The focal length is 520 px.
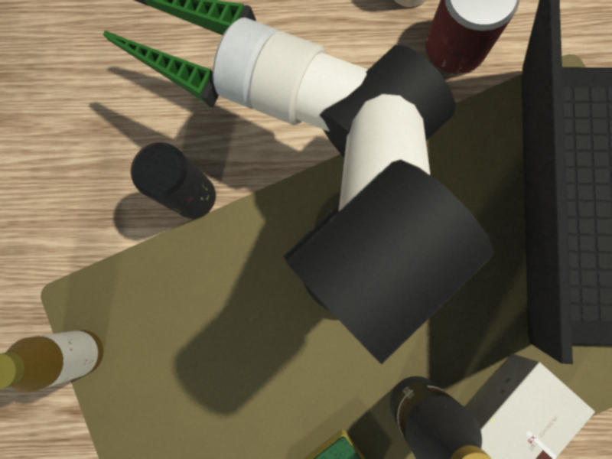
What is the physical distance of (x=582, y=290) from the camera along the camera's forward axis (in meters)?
0.564

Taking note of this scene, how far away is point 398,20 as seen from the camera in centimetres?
62.6

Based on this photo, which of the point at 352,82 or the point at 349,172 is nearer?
the point at 349,172

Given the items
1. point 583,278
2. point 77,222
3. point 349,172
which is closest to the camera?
point 349,172

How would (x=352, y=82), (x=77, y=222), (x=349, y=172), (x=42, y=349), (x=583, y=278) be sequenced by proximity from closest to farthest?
(x=349, y=172) → (x=352, y=82) → (x=42, y=349) → (x=583, y=278) → (x=77, y=222)

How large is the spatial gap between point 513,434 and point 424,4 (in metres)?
0.489

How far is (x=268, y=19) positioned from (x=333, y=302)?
48.3cm

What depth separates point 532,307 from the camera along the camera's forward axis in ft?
1.745

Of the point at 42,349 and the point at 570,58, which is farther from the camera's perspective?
the point at 570,58

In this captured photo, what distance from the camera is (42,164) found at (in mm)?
621

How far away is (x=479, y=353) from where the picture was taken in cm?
57.2

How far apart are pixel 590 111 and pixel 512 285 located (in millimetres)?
219

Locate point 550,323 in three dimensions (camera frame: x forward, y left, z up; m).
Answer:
(0.425, -0.200, -0.077)

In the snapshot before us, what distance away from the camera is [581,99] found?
59.1cm

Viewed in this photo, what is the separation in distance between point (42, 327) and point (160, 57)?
344mm

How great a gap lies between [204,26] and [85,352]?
0.352 meters

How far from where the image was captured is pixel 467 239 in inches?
10.20

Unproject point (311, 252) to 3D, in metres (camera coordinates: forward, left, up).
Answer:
(0.272, -0.003, -0.012)

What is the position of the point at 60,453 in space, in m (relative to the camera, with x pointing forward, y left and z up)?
(0.577, 0.274, -0.249)

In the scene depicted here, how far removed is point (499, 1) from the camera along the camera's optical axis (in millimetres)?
508

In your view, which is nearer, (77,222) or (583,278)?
(583,278)

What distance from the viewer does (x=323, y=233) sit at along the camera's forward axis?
277 mm

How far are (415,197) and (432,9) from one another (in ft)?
1.488
